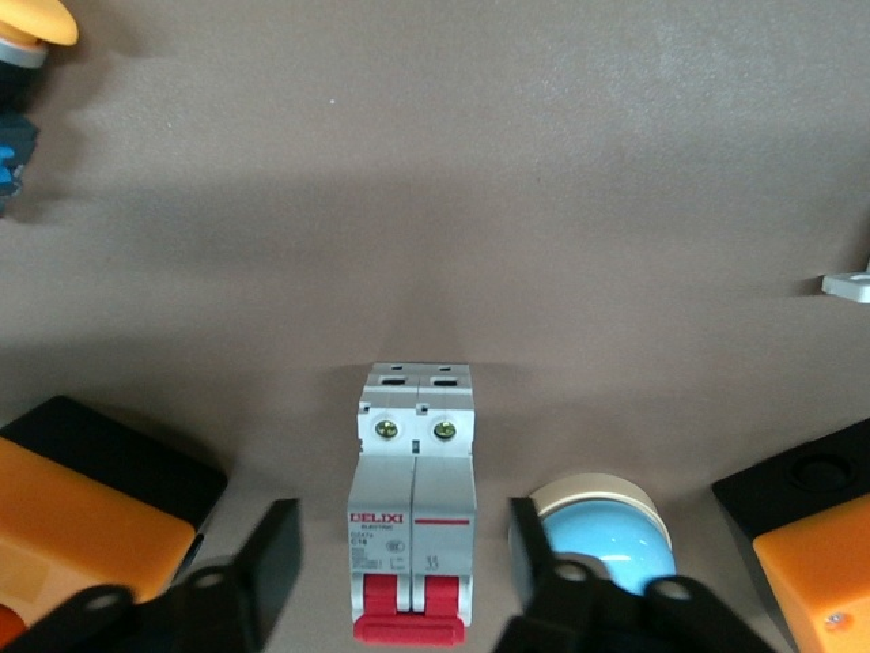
> Hauling the circuit breaker over to the blue-domed button at pixel <598, 529>, which side of the circuit breaker is the leading side, left or right?
Right
> Suppose someone mistakenly exchanged the positions of the circuit breaker and the blue-domed button at pixel <598, 529>. Would the blue-domed button at pixel <598, 529> end up on the right or left of the circuit breaker from this camera's view?
Left
